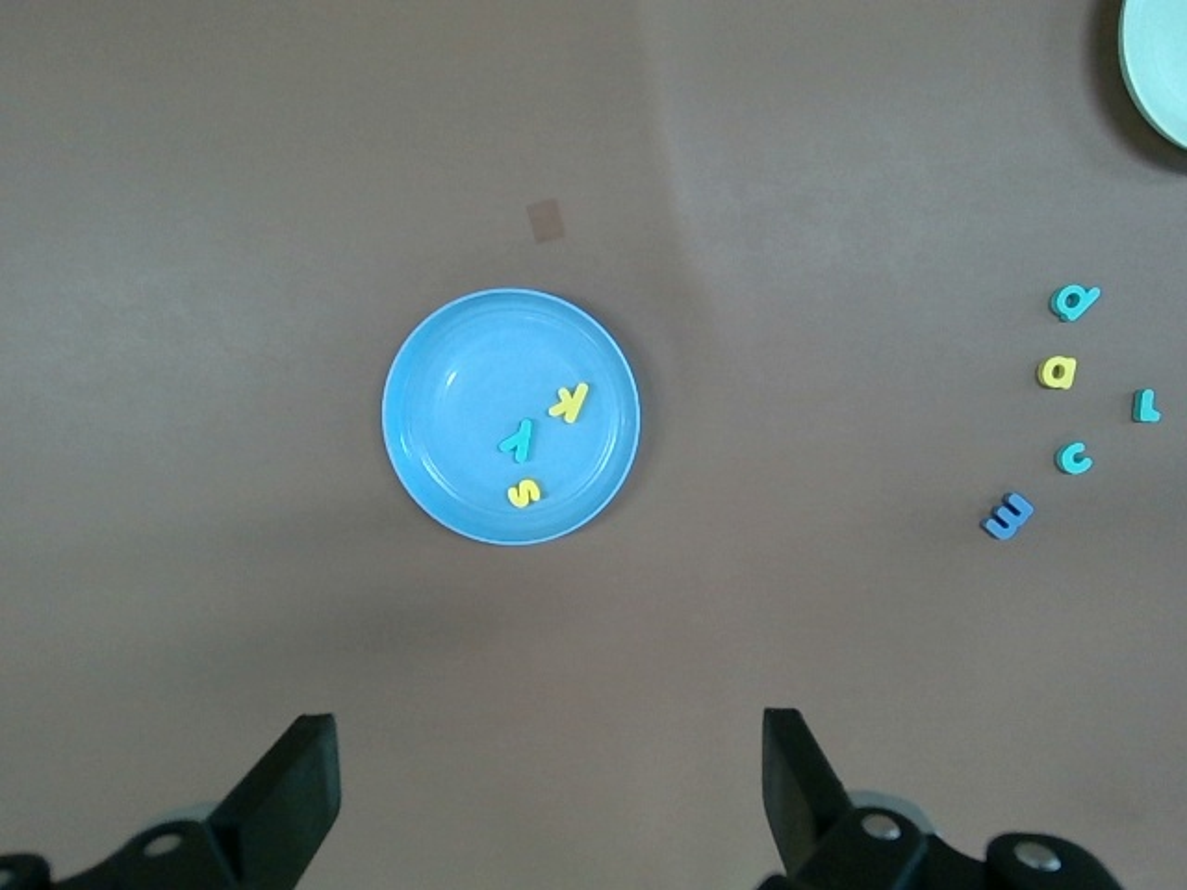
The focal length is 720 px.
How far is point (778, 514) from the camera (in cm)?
58.6
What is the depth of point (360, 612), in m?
0.599
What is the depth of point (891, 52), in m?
0.533
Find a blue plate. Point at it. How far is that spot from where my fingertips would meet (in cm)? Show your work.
Where the fingertips would meet: at (554, 724), depth ≈ 16.4 cm
Blue plate: at (475, 425), depth ≈ 57.2 cm
Ahead = object depth - fingertip depth = 57.2 - 16.4 = 40.8 cm
Right of the fingertips ≈ -8.8 cm
Down from the fingertips ≈ -8.4 cm
Distance = √(ahead² + right² + down²) = √(40.8² + (-8.8)² + (-8.4)²) = 42.6 cm
